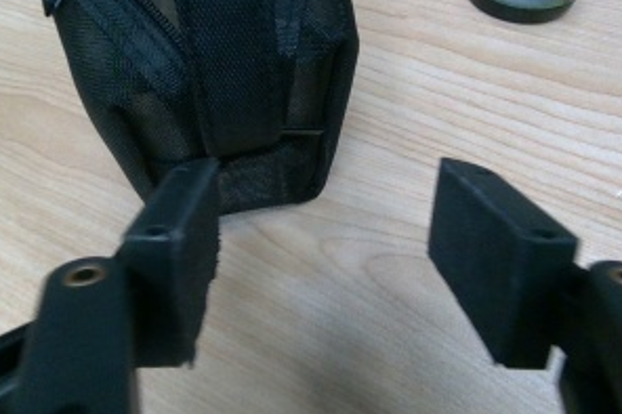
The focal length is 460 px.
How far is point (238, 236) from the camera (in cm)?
14.8
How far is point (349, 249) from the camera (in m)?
0.144
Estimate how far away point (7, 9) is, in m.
0.232
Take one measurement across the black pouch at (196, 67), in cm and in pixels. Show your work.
Real size: about 7.3 cm
Endpoints: (70, 67), (354, 67)
Size in pixels = 354 - 70 = 284 px
